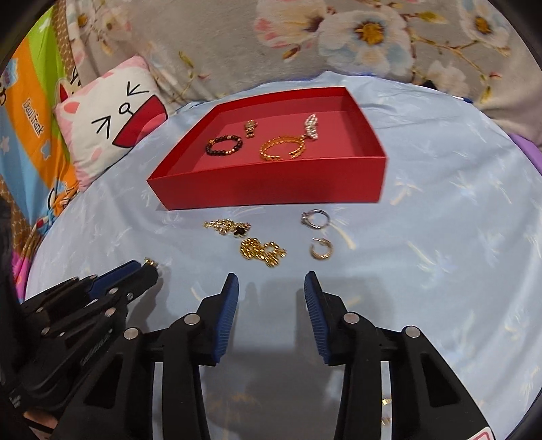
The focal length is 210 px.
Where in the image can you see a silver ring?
(317,218)

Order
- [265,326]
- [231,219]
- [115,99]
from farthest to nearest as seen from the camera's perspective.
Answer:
[115,99] > [231,219] > [265,326]

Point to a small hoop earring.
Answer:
(321,249)

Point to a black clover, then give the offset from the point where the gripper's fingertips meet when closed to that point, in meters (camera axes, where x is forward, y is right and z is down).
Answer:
[229,228], offset (0.064, -0.042, -0.036)

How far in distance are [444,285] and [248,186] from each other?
186mm

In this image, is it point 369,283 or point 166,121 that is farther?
point 166,121

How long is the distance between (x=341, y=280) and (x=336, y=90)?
1.036 ft

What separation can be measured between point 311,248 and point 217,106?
0.33 meters

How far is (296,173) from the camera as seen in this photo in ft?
0.55

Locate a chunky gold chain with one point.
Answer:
(263, 252)

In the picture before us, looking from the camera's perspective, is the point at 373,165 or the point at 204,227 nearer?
the point at 373,165

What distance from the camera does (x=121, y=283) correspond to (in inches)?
4.58

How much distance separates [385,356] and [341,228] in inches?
4.65

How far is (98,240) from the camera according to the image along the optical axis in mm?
235

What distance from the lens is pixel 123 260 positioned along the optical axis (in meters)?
0.20

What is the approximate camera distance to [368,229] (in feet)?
0.53

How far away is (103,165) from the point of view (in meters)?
0.42

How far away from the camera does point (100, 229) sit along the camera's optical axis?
0.25m

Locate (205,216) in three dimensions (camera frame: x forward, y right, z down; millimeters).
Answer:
(213, -71, -12)

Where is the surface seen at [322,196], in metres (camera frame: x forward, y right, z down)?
(0.184, 0.045, -0.028)

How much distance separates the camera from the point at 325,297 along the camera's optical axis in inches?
3.68
